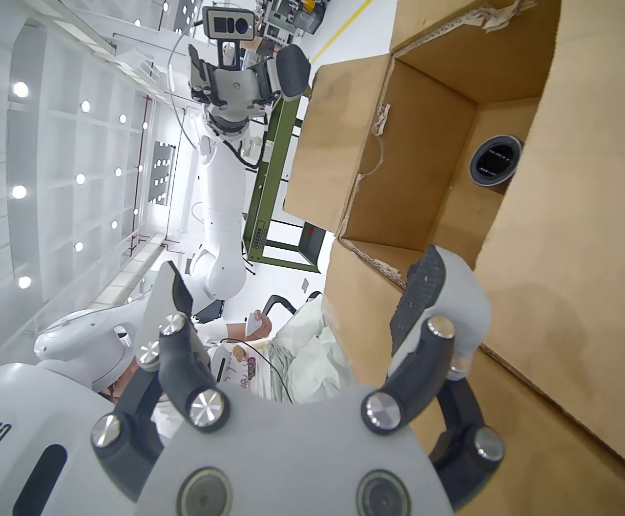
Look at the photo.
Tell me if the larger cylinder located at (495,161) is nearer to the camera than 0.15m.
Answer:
Nope
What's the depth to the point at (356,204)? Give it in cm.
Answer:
30.1
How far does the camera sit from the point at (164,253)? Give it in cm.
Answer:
633.7
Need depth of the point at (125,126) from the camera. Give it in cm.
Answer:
539.3
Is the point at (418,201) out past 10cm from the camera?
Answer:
Yep
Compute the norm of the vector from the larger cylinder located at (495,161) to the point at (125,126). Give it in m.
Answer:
7.427
